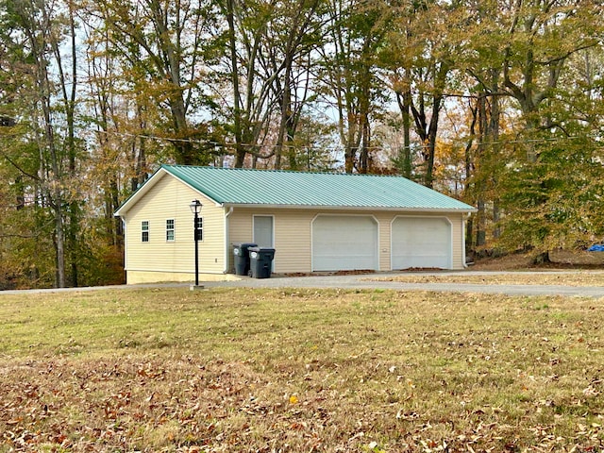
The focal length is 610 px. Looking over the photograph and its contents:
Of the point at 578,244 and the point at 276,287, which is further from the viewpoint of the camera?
the point at 578,244

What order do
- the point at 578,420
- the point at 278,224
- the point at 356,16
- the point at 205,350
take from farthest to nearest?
the point at 356,16, the point at 278,224, the point at 205,350, the point at 578,420

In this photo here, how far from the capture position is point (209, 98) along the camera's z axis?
32219 mm

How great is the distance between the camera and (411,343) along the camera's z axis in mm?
7074

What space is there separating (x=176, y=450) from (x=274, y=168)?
2975 cm

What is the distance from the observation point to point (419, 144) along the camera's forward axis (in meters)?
35.6

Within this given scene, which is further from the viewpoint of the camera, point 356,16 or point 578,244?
point 356,16

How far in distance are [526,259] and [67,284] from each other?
20.5 metres

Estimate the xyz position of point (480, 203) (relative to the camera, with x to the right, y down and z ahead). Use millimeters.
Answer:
(9882, -1278, 33719)

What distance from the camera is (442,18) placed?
1019 inches

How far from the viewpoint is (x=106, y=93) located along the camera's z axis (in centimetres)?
3050

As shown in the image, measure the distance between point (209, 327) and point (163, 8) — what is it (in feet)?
84.0

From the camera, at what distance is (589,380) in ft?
17.4

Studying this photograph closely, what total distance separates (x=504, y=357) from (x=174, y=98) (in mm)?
25360

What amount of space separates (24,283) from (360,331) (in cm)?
2506

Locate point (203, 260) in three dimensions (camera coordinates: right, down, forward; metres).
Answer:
(-3.18, 1.08, 19.67)

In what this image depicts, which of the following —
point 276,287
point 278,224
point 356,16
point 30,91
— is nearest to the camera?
point 276,287

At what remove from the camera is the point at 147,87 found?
27.9 meters

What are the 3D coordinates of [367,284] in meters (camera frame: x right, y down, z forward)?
(1.56, 1.38, 14.54)

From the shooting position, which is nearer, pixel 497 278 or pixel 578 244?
pixel 497 278

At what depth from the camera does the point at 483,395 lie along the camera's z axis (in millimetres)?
4926

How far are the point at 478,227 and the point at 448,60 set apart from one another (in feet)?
29.1

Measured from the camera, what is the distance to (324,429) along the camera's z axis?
4.29 meters
